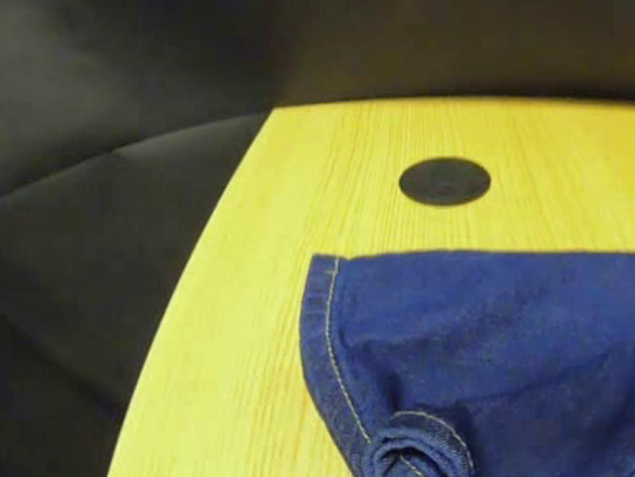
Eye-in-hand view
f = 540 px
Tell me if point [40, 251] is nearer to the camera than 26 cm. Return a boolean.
False
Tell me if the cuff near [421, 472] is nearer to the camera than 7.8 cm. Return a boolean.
False
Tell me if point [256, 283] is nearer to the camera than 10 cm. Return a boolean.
False
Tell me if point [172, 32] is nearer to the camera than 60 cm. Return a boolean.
True
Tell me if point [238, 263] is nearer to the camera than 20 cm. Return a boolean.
False
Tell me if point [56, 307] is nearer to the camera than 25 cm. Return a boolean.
False
